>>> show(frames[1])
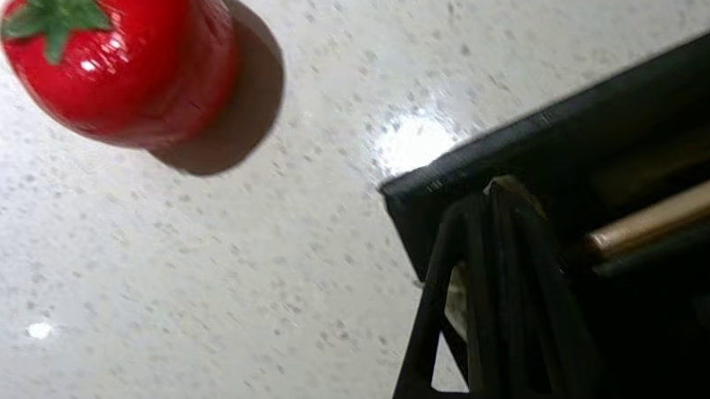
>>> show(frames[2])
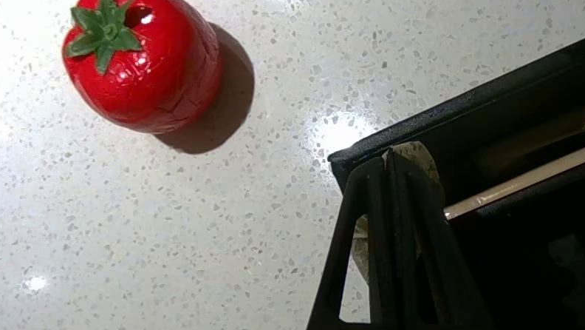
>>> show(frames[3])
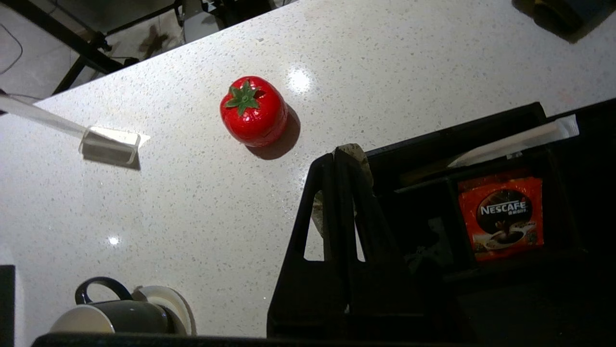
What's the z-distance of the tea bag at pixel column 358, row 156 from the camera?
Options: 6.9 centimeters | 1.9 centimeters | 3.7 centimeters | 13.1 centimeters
13.1 centimeters

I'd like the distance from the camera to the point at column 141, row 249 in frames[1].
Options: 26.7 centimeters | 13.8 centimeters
26.7 centimeters

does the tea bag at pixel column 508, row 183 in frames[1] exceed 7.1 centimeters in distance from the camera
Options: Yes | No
Yes

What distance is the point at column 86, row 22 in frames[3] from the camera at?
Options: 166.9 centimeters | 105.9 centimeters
166.9 centimeters

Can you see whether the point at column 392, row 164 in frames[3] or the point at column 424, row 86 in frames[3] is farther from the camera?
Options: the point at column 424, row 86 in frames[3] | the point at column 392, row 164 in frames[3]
the point at column 424, row 86 in frames[3]

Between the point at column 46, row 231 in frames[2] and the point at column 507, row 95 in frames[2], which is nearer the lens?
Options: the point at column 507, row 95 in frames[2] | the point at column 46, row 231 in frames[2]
the point at column 507, row 95 in frames[2]

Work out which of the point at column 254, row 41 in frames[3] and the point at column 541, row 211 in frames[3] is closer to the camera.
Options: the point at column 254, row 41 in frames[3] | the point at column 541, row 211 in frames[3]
the point at column 541, row 211 in frames[3]

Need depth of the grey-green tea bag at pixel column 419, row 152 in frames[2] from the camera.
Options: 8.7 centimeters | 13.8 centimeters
13.8 centimeters

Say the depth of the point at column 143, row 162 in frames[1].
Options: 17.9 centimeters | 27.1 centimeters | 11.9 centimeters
27.1 centimeters

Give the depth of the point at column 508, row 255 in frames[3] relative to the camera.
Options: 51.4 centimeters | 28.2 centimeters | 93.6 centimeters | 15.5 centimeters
28.2 centimeters

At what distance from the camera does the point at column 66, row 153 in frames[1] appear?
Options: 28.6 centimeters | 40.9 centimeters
28.6 centimeters

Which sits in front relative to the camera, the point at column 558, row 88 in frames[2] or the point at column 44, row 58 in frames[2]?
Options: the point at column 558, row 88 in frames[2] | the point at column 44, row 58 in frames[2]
the point at column 558, row 88 in frames[2]

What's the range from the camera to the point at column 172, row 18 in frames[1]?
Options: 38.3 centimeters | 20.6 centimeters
20.6 centimeters

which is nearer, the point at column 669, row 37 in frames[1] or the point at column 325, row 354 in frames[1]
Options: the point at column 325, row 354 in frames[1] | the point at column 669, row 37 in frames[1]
the point at column 669, row 37 in frames[1]

